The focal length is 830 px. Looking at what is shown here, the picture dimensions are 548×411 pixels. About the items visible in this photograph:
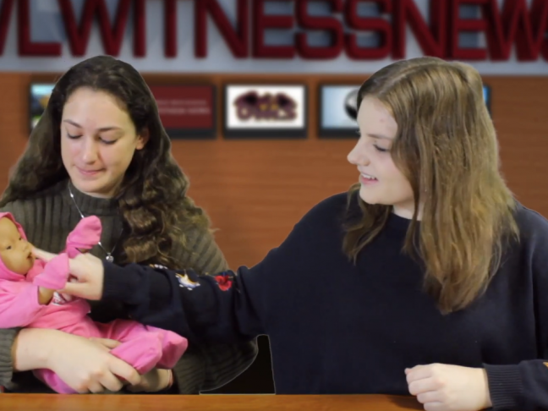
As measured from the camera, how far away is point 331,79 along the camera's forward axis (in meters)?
5.21

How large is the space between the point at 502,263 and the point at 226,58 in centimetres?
384

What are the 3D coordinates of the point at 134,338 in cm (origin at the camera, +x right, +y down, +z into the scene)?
(-26, 25, 158)

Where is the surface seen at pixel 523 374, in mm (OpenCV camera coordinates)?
(408, 276, 1366)

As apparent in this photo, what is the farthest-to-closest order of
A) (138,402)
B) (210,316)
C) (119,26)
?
1. (119,26)
2. (210,316)
3. (138,402)

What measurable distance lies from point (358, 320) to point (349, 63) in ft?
12.7

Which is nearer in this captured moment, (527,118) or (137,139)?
(137,139)

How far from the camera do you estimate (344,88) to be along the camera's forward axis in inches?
205

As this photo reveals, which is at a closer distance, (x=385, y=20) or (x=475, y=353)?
(x=475, y=353)

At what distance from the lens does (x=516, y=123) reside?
18.0ft

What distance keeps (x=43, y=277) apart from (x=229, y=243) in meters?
3.83

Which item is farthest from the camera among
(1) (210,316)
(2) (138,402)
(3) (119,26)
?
(3) (119,26)

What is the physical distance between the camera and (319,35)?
17.2ft

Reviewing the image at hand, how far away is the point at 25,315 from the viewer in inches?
60.9

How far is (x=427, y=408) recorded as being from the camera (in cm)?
135

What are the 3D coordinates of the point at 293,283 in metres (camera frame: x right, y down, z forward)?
(0.04, 0.15, 1.63)

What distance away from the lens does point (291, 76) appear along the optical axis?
519cm

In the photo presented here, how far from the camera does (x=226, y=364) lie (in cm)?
179

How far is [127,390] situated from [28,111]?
373cm

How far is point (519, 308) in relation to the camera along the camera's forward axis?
1.49 m

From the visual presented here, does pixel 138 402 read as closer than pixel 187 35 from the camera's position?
Yes

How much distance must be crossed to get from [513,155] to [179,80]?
7.37 ft

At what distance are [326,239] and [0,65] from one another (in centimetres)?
383
